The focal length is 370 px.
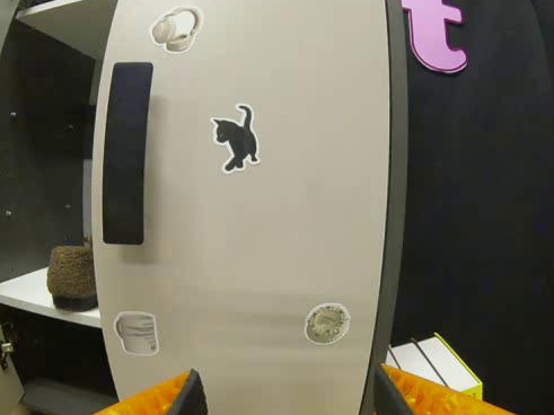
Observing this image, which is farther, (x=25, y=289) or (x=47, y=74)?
(x=47, y=74)

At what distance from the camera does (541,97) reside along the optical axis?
765 millimetres

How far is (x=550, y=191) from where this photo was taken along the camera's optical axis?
76.7cm

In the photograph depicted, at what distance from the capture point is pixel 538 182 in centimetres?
77.4

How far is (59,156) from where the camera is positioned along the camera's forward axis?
0.565 metres

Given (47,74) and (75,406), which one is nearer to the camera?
(75,406)

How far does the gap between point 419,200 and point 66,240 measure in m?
0.798

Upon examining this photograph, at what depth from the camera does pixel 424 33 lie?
2.665 feet

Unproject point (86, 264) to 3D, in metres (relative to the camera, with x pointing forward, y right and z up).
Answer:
(0.377, -0.225, -0.077)

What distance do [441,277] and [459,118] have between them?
466 millimetres

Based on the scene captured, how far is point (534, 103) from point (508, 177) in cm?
26.5

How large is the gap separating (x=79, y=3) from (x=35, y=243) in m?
0.433

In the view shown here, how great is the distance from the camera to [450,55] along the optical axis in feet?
2.653

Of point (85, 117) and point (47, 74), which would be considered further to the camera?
point (85, 117)

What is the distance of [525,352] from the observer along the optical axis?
77.6 centimetres

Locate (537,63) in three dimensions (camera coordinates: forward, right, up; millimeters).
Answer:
(762, 757, 474)

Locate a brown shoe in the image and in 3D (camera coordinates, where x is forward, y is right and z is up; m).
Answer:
(72, 274), at (0.360, -0.236, -0.088)

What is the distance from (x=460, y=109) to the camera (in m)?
0.813
